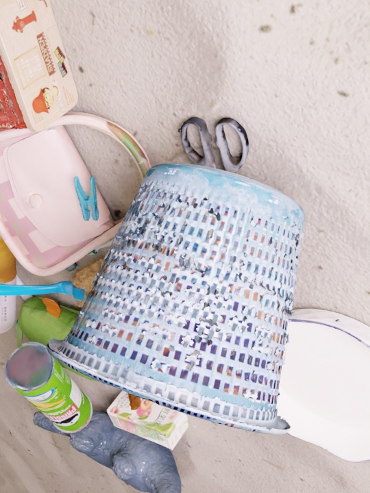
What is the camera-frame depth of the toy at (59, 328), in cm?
95.1
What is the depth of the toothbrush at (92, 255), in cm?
84.4
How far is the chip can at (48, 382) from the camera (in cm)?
92.9
